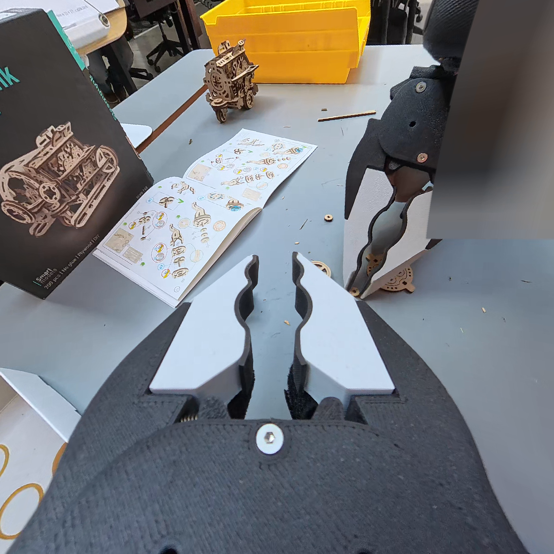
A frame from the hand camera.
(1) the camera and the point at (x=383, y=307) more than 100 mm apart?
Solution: yes
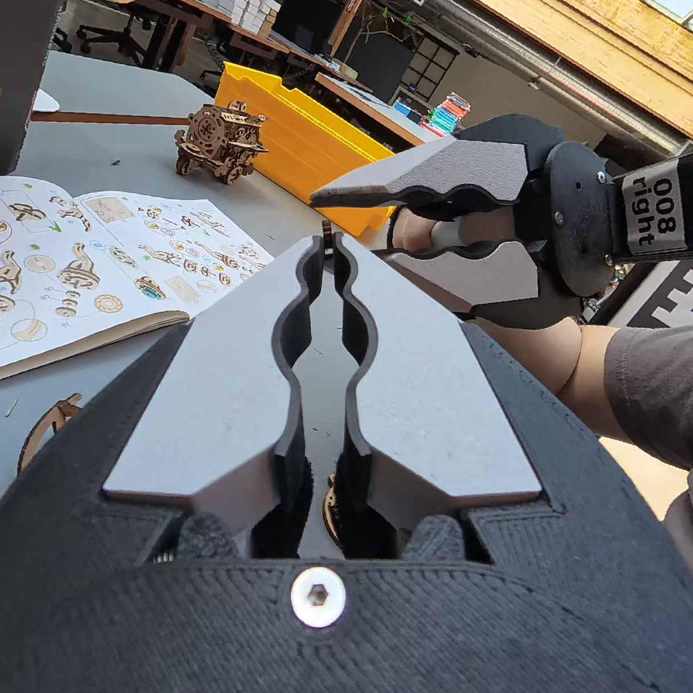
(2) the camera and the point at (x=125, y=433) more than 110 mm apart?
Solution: no
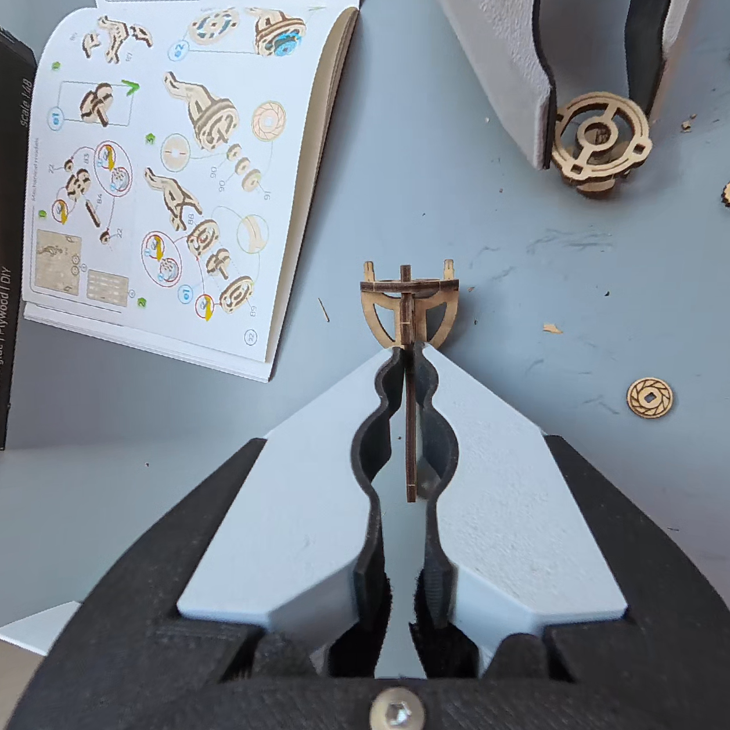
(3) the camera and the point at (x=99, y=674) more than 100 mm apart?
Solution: no
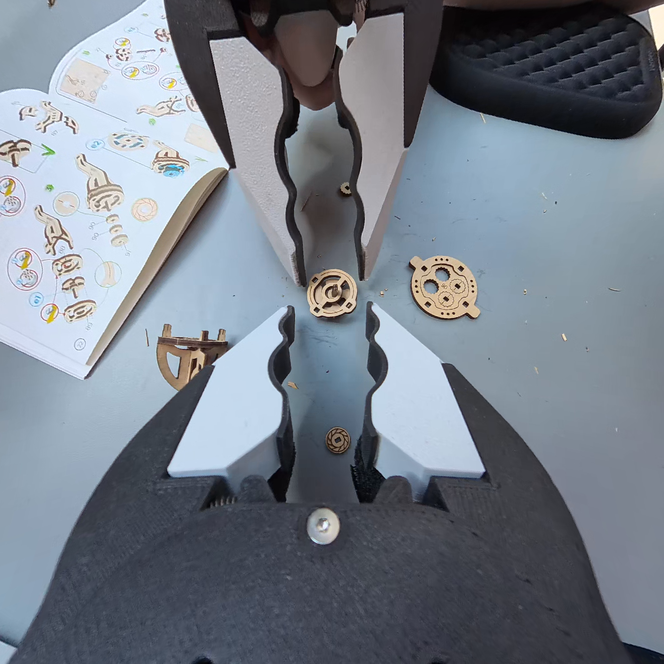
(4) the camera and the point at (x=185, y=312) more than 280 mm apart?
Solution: no
